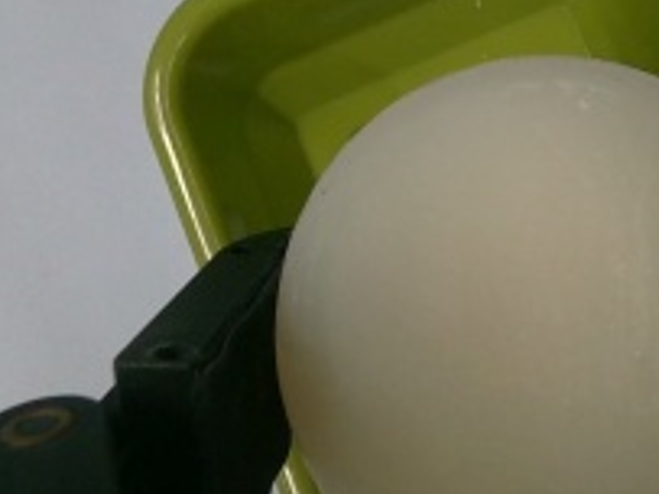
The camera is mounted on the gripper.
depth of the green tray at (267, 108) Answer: 134 millimetres
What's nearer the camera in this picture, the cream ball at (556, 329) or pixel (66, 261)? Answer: the cream ball at (556, 329)
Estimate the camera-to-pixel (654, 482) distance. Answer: 59 millimetres
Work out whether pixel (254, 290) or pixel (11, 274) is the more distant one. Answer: pixel (11, 274)
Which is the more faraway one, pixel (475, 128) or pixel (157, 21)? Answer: pixel (157, 21)
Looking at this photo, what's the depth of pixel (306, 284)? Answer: 75 millimetres
